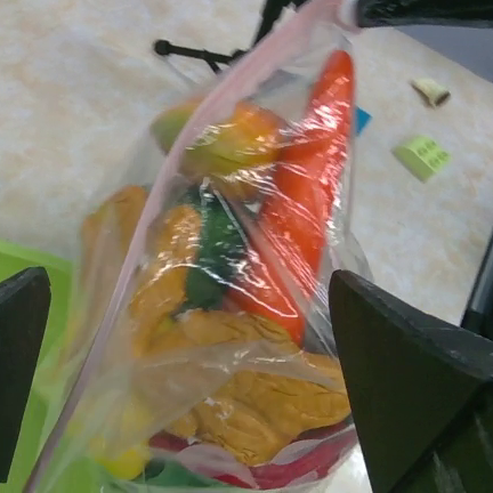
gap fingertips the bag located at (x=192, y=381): 4.8 centimeters
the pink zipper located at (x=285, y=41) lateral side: Right
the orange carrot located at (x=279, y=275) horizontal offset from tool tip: 3.6 centimeters right
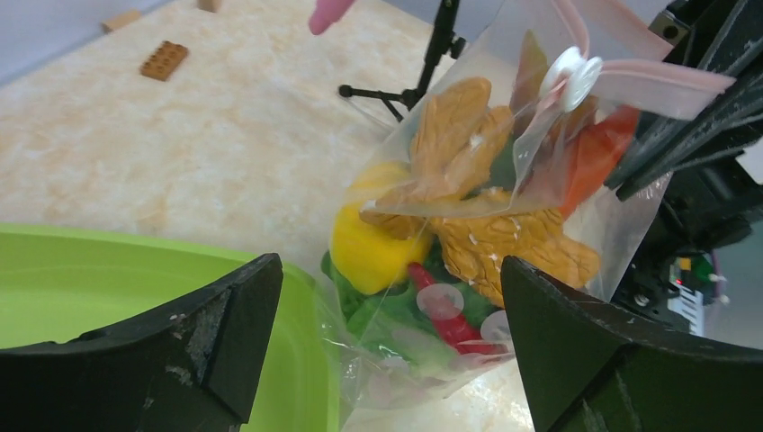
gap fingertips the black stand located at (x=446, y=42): 32.2 centimeters
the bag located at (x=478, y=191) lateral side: Right
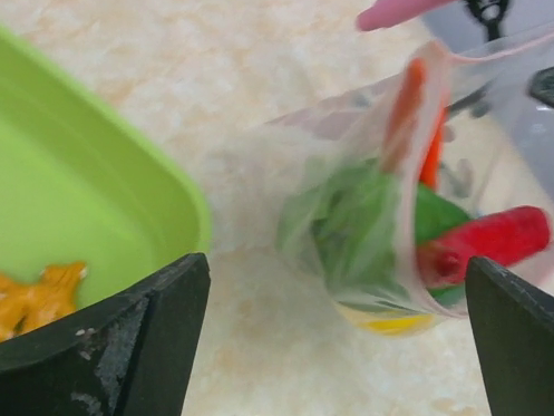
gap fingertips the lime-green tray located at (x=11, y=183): 34.2 centimeters
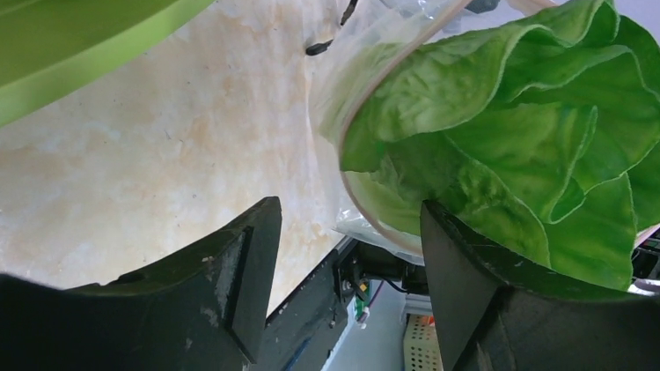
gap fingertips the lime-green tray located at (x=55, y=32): 11.7 centimeters
